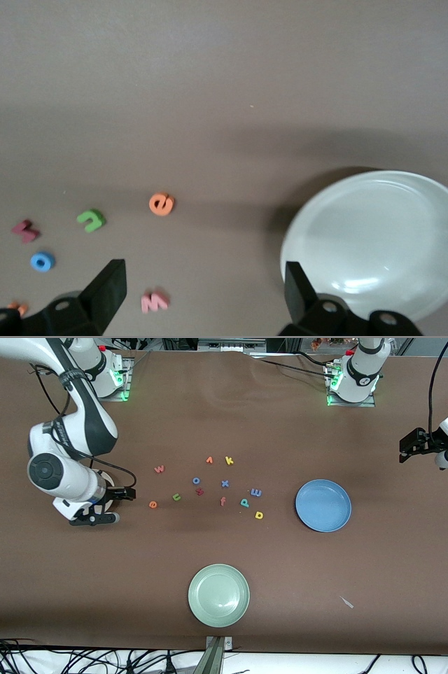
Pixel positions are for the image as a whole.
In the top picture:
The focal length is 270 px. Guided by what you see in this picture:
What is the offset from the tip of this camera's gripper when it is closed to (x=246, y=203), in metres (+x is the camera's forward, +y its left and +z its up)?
(0.140, -0.034, 0.021)

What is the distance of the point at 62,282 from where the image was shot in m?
0.35

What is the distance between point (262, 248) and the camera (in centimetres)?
32.0

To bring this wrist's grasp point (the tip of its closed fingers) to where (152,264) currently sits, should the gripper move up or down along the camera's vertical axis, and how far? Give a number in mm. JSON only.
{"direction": "down", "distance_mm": 58}

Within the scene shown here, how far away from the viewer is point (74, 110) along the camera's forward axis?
284mm

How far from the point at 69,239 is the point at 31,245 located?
0.170 ft

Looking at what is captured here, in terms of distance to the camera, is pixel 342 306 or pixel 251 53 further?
pixel 251 53

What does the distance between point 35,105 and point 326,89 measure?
0.30 m

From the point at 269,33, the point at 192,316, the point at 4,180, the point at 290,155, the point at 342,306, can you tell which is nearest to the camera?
the point at 342,306

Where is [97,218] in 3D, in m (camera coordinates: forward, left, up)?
(0.311, 0.148, -0.057)

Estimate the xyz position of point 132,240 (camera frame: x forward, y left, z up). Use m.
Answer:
(0.327, 0.113, -0.086)

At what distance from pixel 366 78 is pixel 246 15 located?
0.422 ft

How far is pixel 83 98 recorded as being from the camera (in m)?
0.28

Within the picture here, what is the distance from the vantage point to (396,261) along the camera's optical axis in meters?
0.31

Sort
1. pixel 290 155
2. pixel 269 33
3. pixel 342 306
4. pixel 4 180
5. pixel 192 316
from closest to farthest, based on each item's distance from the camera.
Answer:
1. pixel 342 306
2. pixel 269 33
3. pixel 290 155
4. pixel 4 180
5. pixel 192 316

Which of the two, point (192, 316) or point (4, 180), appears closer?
point (4, 180)

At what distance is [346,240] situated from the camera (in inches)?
12.01

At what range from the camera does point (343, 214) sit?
0.29m

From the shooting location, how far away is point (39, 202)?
318 millimetres

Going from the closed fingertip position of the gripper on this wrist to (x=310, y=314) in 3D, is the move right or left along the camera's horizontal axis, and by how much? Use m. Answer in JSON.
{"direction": "right", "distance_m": 0.043}

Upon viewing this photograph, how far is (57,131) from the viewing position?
0.955 ft

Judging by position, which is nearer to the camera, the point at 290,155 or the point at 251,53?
the point at 251,53

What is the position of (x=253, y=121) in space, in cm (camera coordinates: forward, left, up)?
(27.7, -2.8, 4.8)

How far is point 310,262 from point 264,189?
0.10 m

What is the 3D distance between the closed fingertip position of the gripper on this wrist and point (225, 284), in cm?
19.4

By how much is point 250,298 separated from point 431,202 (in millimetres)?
234

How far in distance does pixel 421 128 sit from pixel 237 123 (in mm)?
186
